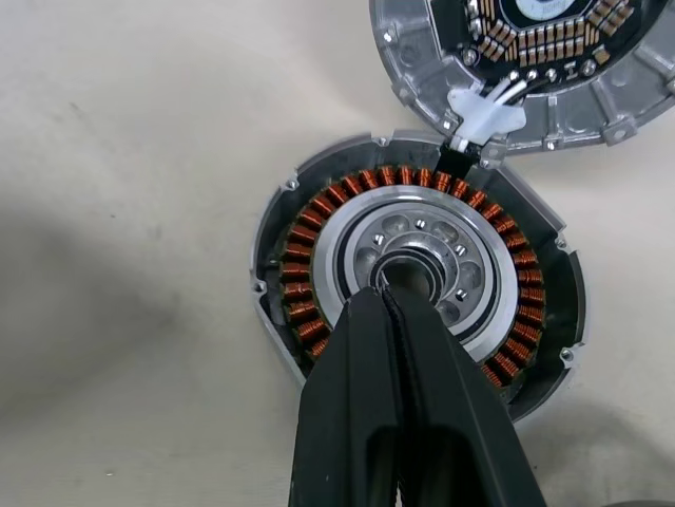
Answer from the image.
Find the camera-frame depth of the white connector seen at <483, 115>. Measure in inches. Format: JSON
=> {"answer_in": 5.0}
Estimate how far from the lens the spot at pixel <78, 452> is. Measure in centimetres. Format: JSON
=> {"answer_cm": 11.3}
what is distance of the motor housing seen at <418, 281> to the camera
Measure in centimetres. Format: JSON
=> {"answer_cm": 12.1}
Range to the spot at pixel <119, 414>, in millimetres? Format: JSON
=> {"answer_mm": 118}
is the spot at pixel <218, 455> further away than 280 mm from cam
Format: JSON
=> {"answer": false}
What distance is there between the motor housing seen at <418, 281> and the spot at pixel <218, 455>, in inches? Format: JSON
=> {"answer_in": 2.9}
